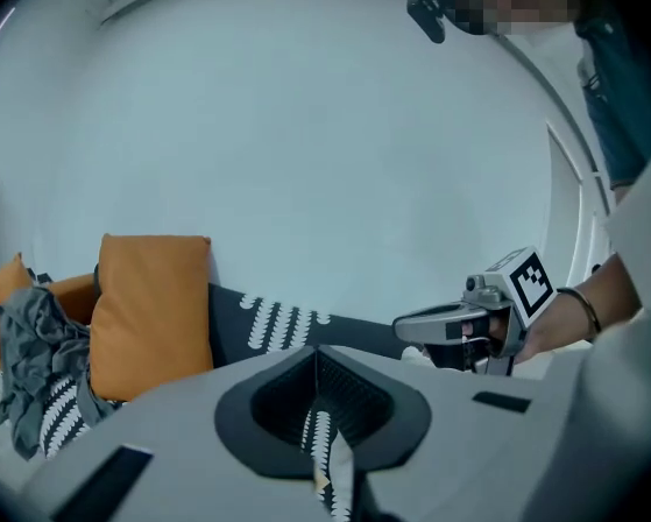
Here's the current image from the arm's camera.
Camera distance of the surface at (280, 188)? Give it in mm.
531 mm
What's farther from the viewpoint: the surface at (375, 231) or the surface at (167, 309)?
the surface at (375, 231)
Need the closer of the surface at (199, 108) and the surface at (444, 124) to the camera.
the surface at (199, 108)
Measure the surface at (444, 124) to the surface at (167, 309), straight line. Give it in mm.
1137 mm
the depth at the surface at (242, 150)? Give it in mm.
496 mm
